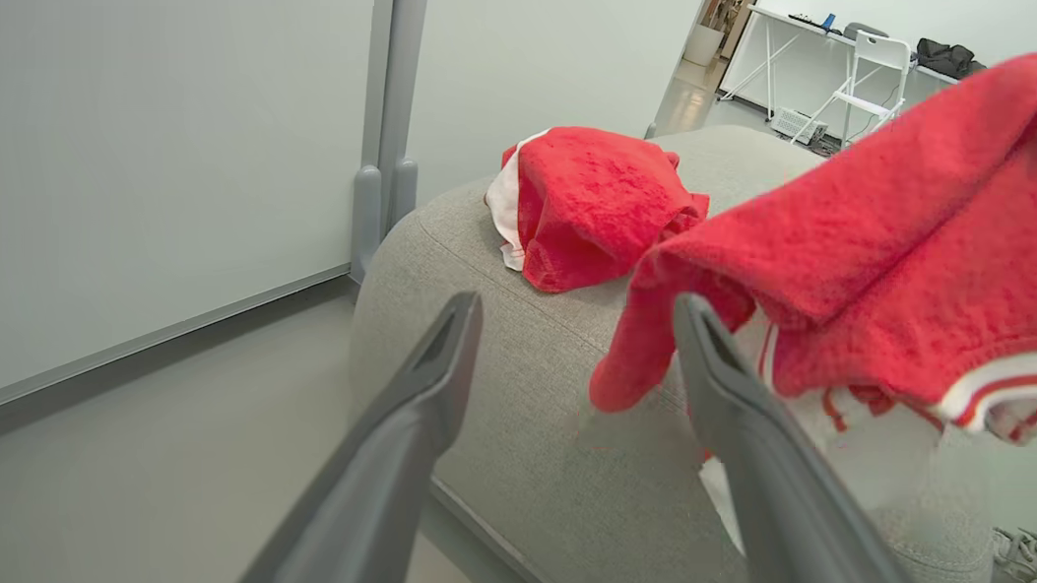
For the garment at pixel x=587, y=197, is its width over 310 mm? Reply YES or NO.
NO
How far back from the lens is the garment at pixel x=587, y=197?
about 338 mm
